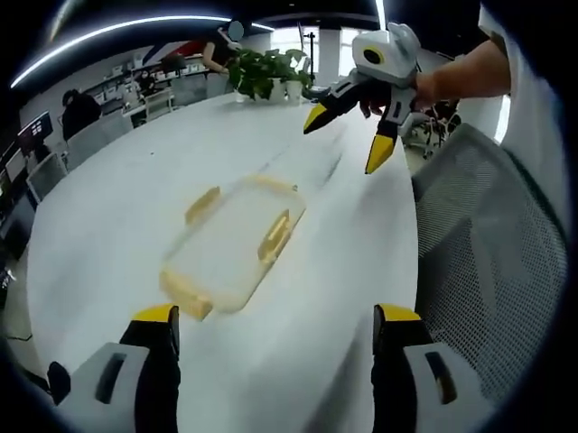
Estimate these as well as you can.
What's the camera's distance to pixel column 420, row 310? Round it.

about 0.14 m

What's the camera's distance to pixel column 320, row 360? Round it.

about 0.12 m

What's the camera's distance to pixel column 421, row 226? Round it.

about 0.25 m

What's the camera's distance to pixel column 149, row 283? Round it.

about 0.16 m

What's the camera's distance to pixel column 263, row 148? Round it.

about 0.38 m

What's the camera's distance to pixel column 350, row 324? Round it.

about 0.14 m

